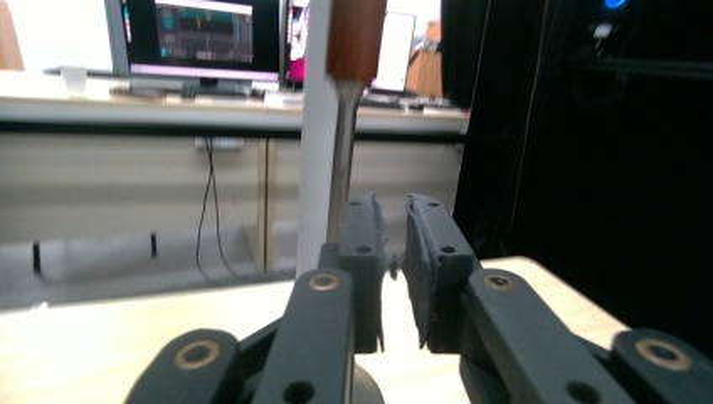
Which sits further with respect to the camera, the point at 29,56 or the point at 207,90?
the point at 29,56

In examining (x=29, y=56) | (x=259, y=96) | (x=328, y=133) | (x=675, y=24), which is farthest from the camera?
(x=29, y=56)

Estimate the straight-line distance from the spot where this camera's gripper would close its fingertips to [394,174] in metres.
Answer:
1.578

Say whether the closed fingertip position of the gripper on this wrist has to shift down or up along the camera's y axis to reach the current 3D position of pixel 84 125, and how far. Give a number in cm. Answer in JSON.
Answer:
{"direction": "up", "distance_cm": 18.3}

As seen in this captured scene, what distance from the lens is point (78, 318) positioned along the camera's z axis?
16.15 inches

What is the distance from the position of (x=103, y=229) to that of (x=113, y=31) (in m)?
2.828

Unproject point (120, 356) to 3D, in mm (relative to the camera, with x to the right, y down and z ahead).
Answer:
(-243, 159, 371)

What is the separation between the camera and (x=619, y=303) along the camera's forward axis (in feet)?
3.727

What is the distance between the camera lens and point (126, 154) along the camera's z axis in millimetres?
1225

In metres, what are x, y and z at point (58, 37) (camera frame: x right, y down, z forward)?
(-2.576, -1.414, 3.122)

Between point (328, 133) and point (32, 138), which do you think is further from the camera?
point (32, 138)

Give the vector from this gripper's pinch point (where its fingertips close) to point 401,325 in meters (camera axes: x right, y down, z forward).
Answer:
(0.046, 0.150, 0.346)

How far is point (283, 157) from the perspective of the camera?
144.6 centimetres

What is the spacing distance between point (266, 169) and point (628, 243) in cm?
125.3

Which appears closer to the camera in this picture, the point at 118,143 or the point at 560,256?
the point at 118,143

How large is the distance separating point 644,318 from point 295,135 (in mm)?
1162

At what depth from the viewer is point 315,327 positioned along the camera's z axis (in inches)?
2.29

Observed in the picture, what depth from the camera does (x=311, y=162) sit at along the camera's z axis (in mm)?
166

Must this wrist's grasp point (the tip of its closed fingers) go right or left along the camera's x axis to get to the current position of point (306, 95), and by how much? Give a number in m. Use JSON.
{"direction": "left", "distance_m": 0.032}

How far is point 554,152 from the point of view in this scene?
1.329 m

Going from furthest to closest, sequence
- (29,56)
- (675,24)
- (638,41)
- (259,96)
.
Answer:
(29,56) → (259,96) → (638,41) → (675,24)

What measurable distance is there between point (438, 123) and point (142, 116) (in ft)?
3.694

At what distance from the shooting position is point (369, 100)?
1.741 m

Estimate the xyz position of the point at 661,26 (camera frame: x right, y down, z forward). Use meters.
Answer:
(0.843, -0.483, 0.997)

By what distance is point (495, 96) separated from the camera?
1.253 m

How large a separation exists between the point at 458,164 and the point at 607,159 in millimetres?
706

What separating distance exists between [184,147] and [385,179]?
0.846m
